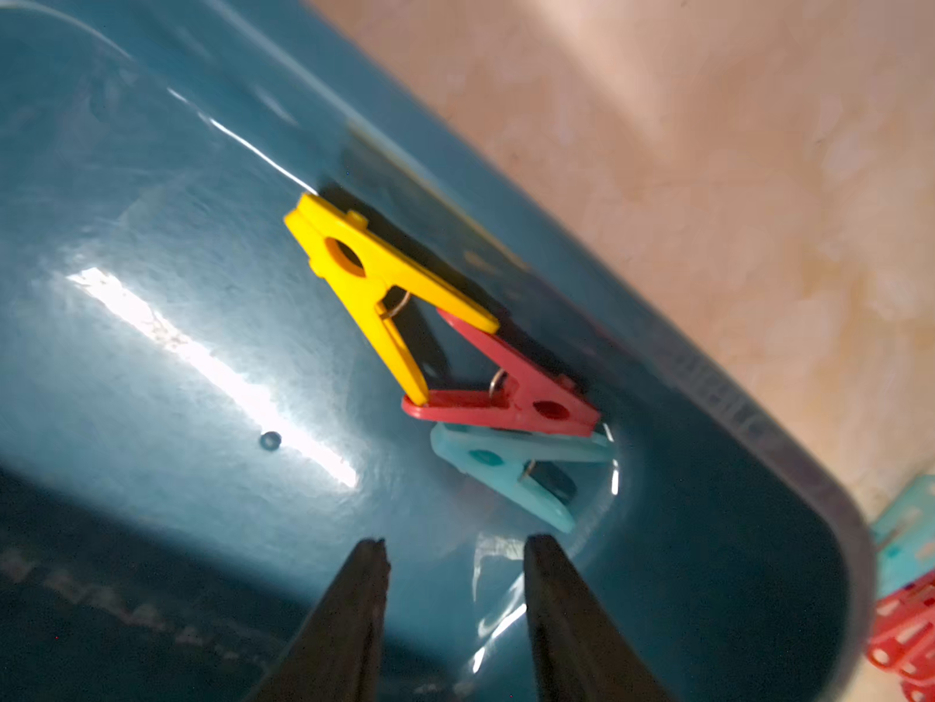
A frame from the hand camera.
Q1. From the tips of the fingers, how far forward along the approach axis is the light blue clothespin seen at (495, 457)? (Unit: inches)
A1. 1.3 inches.

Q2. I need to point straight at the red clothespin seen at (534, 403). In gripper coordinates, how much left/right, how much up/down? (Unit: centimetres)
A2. Right by 2.4 centimetres, up by 2.4 centimetres.

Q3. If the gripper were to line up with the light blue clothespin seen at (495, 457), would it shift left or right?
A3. Right.

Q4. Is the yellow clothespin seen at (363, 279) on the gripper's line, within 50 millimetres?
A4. No.

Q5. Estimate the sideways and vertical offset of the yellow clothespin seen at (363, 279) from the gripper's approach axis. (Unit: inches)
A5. Left by 0.9 inches, up by 2.3 inches.

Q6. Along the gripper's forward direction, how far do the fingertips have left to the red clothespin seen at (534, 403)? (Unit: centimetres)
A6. 3.2 centimetres.

